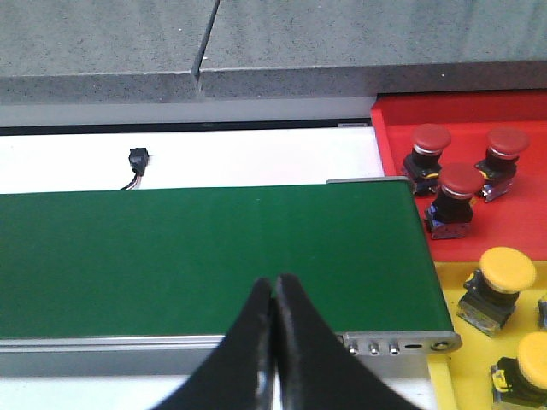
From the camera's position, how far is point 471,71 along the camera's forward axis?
0.485 metres

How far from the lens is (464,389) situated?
328 mm

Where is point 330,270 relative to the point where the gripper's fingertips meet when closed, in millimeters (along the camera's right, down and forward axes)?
(44, 27, 215)

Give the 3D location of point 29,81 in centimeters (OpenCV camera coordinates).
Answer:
(-29.4, -13.9, 51.8)

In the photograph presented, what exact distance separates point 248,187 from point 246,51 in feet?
0.699

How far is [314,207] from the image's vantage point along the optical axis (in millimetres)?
374

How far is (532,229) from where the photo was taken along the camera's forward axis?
0.425 metres

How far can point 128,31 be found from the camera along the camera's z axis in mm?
577

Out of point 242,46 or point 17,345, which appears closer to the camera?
point 17,345

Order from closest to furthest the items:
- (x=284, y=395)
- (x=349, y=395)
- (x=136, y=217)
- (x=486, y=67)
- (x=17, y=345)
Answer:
1. (x=349, y=395)
2. (x=284, y=395)
3. (x=17, y=345)
4. (x=136, y=217)
5. (x=486, y=67)

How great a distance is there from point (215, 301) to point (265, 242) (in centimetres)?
6.5

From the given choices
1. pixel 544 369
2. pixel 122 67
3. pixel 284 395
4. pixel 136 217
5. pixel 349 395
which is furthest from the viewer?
pixel 122 67

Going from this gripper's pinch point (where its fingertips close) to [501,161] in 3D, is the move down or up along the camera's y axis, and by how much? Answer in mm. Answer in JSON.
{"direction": "up", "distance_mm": 65}

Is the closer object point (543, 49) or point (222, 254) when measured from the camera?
point (222, 254)

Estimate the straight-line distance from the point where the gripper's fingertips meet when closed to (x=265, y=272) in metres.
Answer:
0.218

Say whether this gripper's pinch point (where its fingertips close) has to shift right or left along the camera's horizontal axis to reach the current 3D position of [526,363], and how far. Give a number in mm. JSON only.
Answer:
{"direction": "right", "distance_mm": 159}

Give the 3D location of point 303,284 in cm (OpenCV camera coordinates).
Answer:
(2.5, 6.8, 32.4)

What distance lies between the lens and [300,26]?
22.10 inches

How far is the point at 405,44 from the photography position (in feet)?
1.674

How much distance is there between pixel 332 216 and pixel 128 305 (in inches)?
7.11

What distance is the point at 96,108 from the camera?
0.560 m

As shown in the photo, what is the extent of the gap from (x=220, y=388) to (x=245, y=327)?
0.066 feet

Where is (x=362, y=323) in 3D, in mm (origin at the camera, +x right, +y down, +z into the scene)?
(65, 91, 299)

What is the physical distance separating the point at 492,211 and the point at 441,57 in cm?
18.3

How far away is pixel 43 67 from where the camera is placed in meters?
0.525

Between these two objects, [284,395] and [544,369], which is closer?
[284,395]

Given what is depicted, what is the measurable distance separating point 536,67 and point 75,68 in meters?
0.538
